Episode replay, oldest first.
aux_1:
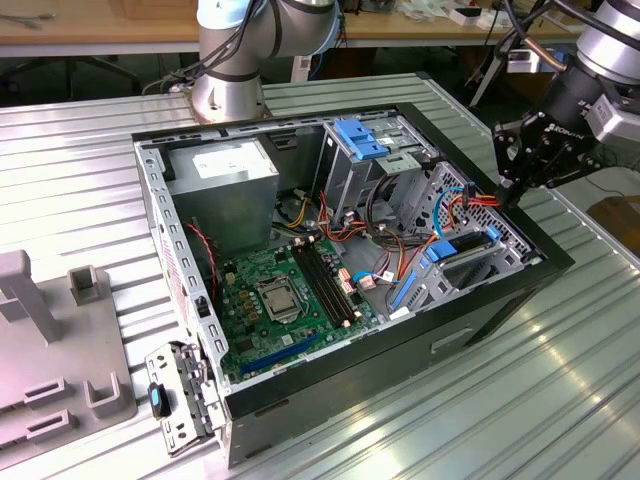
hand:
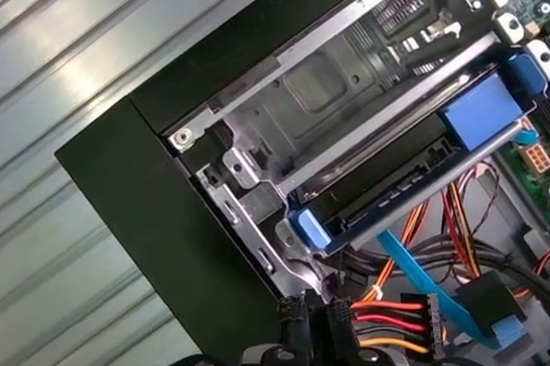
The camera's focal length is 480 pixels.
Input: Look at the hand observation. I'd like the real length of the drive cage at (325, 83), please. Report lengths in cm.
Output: 14.0
